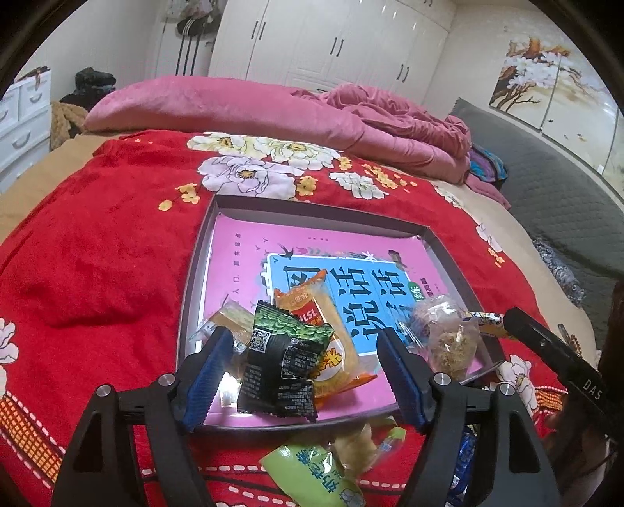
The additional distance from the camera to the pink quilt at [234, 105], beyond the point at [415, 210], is 68 mm.
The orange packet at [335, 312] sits 182 mm from the camera.
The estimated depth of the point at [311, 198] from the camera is 339 mm.
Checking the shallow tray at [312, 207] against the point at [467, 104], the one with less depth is the shallow tray at [312, 207].
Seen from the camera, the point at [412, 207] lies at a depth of 392 mm.
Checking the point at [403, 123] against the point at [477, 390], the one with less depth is the point at [477, 390].
